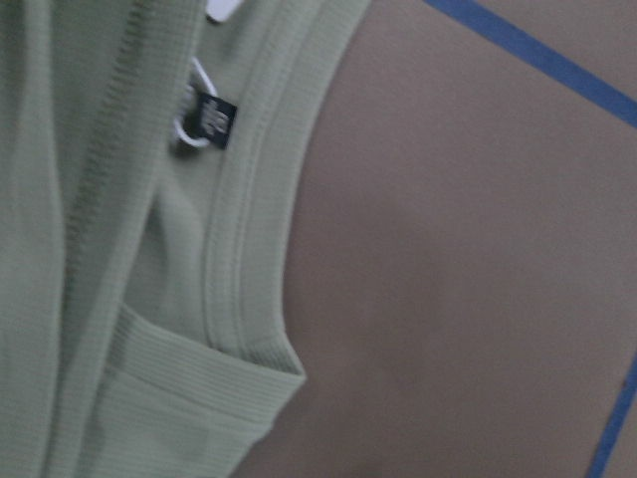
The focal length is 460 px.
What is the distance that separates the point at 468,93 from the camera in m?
0.18

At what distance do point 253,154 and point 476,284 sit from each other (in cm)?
10.3

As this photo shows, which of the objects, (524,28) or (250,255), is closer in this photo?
(250,255)

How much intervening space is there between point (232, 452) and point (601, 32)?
22.3 cm

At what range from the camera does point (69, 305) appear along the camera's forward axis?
146 millimetres

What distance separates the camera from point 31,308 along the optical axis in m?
0.14

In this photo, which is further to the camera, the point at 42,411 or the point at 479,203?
the point at 479,203

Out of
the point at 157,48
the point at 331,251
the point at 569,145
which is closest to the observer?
the point at 157,48

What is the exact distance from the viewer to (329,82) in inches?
6.38

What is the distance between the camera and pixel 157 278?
15.3 centimetres

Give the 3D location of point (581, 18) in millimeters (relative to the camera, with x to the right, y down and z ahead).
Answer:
(108, -90, 189)

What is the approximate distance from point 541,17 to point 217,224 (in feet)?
0.50

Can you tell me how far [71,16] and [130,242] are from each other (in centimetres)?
7.1

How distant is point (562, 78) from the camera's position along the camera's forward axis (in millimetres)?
189

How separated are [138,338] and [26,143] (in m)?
0.07

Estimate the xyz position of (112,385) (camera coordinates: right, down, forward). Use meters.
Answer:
(-0.068, 0.049, 0.152)

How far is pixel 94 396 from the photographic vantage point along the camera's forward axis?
5.93 inches

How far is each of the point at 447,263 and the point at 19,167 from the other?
5.97 inches

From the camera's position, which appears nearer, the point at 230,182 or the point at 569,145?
the point at 230,182

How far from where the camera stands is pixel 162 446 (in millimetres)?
158

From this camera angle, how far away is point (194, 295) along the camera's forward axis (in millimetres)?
156

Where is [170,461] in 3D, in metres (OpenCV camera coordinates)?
(-0.052, 0.078, 0.159)

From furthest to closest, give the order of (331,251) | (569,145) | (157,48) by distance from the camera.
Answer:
(569,145)
(331,251)
(157,48)
